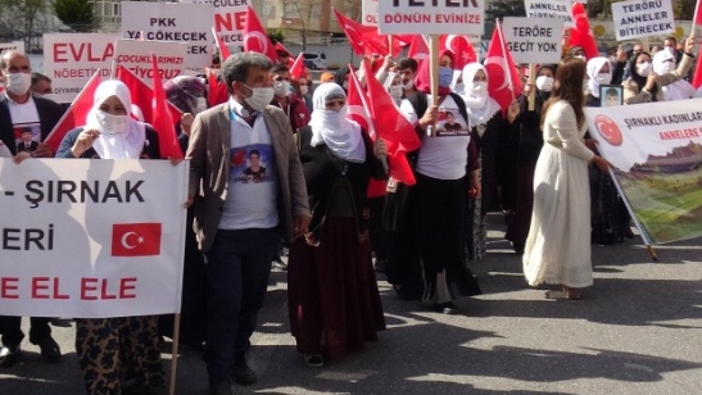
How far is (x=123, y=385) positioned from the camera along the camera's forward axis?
5.73m

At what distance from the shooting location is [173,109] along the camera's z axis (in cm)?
743

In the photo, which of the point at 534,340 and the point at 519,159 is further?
the point at 519,159

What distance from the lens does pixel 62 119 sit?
6.62 metres

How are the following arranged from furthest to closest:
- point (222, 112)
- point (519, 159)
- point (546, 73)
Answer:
point (546, 73), point (519, 159), point (222, 112)

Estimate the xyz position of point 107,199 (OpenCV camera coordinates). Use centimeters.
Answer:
(-131, 1, 531)

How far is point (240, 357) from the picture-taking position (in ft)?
19.9

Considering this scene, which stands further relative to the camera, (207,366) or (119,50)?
(119,50)

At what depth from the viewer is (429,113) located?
291 inches

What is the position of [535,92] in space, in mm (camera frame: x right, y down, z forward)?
(1920, -1091, 10500)

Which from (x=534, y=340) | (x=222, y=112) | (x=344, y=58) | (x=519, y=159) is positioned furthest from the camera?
(x=344, y=58)

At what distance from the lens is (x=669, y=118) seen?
29.7 feet

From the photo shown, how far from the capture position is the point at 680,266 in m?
9.33

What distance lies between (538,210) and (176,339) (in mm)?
3593

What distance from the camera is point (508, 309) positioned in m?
7.76

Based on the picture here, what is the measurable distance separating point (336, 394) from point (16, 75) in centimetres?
312

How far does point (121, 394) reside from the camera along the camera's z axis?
219 inches

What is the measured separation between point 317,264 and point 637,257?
445cm

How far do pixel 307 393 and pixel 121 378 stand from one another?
3.55 ft

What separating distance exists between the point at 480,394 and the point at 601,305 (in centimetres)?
236

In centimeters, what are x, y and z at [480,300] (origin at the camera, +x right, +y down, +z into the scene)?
(103, 82, 804)

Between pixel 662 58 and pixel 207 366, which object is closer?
pixel 207 366

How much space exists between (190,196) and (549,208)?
11.0 ft
